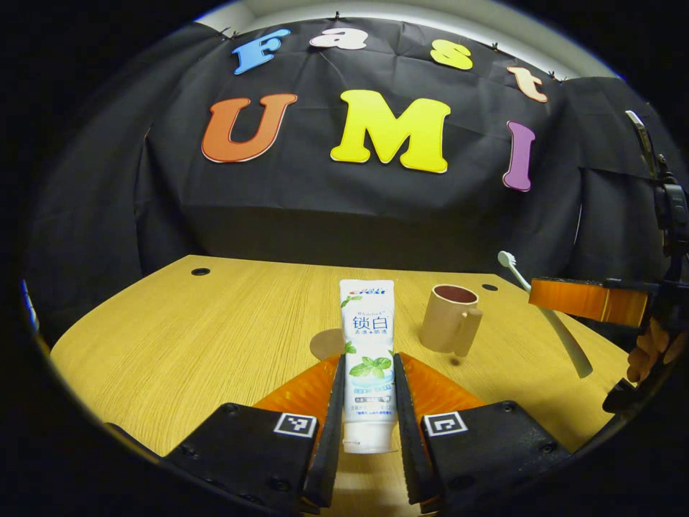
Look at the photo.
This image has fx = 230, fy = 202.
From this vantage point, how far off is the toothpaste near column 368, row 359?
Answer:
12.1 centimeters
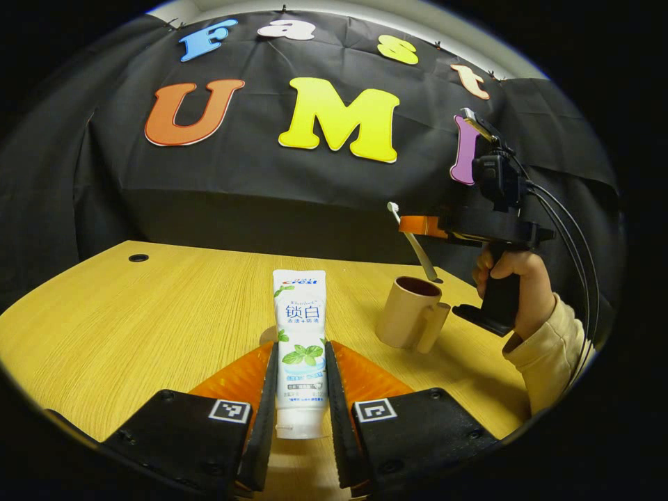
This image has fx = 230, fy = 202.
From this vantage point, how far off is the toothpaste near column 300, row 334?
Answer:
12.6 centimeters
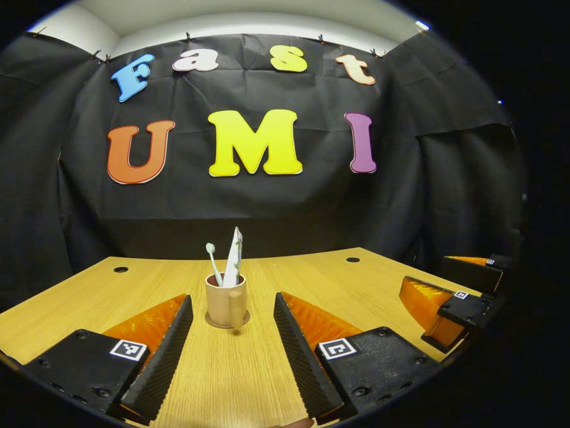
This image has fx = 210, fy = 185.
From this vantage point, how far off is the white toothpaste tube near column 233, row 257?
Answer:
32.3 centimeters
